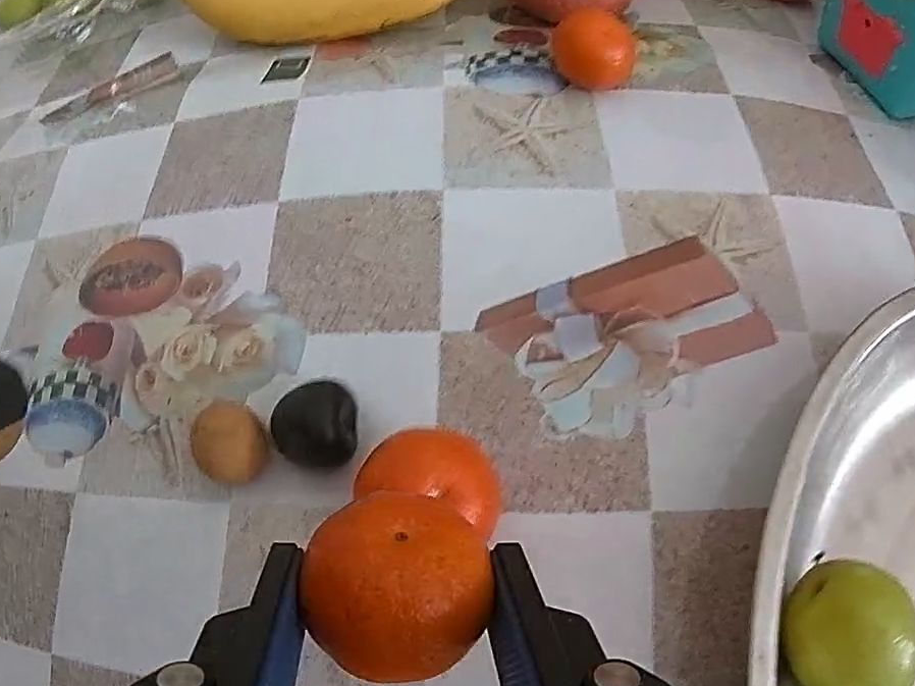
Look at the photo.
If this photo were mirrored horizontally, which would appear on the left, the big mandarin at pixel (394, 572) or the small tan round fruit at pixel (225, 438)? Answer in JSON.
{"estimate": "the big mandarin"}
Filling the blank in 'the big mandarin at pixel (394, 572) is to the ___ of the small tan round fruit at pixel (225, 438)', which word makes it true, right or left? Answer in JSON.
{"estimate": "right"}
